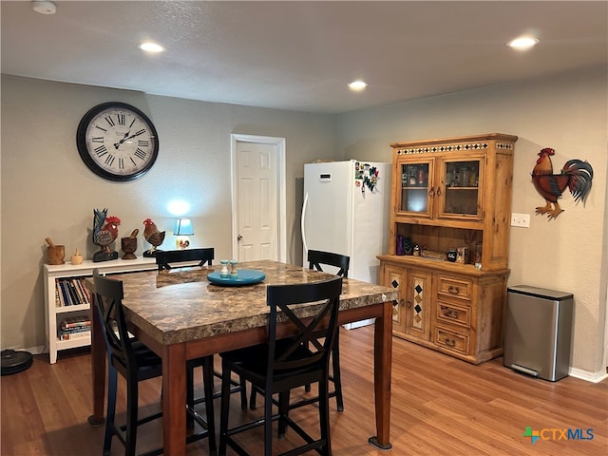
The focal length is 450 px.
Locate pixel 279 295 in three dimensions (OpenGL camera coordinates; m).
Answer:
(-0.11, -0.31, -2.06)

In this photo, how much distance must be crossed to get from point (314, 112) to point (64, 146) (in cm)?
288

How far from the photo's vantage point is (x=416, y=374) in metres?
3.71

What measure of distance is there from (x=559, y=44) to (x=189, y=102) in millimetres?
3399

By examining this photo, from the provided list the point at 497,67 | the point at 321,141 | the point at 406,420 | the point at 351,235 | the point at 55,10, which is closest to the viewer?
the point at 55,10

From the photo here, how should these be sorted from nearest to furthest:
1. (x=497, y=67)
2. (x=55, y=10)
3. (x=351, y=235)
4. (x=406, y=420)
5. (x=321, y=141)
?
(x=55, y=10) < (x=406, y=420) < (x=497, y=67) < (x=351, y=235) < (x=321, y=141)

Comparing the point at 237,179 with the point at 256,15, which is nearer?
the point at 256,15

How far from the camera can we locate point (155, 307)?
2.19 meters

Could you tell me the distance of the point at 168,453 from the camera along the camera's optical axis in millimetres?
1934

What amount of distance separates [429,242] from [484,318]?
1.03 metres

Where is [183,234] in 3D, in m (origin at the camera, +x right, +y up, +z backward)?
(-1.22, -0.06, -4.61)

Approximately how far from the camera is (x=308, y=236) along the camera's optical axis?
5332 mm

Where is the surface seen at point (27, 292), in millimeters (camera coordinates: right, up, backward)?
(-2437, -564, -3998)

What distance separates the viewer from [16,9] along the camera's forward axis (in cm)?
233

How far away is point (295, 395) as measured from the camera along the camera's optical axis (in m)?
3.33

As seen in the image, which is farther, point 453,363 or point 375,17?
point 453,363

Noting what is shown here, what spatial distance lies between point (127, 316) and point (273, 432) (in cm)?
124

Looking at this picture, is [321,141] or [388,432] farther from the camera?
[321,141]

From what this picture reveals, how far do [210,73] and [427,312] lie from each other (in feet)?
9.50

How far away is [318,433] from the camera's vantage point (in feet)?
9.18

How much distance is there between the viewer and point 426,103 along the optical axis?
15.6 ft

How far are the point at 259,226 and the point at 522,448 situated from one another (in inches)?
141

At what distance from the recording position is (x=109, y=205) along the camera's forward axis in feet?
14.3
